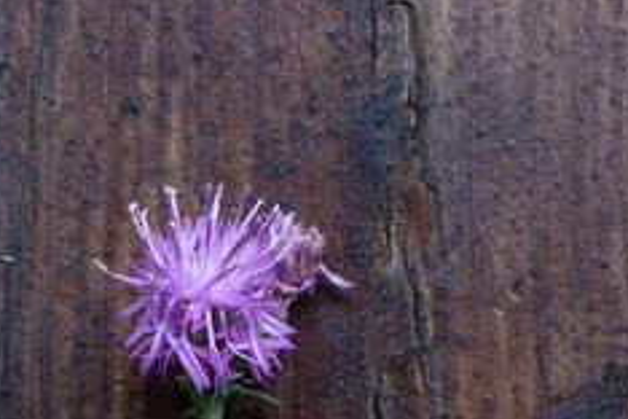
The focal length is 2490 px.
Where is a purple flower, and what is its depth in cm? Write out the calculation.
Pixel: (218, 288)
Edge pixels: (132, 358), (299, 224)
Span in pixels = sqrt((299 - 132)**2 + (358 - 224)**2) = 214 px
Real span ~ 3.7 cm
Depth = focal length * real span / span in pixels = 2490 * 3.7 / 214 = 43.1 cm
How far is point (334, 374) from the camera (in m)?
0.44
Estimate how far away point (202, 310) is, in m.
0.42
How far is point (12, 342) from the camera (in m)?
0.44
